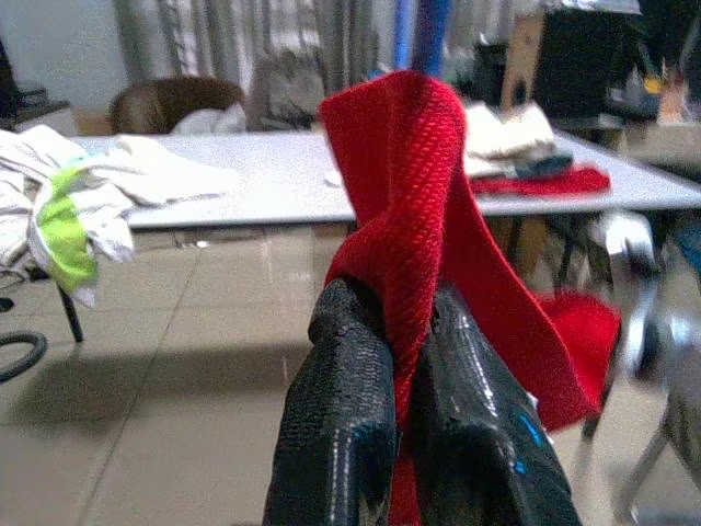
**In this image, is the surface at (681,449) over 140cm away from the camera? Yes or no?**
No

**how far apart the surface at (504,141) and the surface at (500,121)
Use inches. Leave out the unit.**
3.9

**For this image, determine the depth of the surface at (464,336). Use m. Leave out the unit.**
0.066

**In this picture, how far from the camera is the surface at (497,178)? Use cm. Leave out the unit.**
91.5

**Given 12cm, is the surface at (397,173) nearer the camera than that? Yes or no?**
Yes

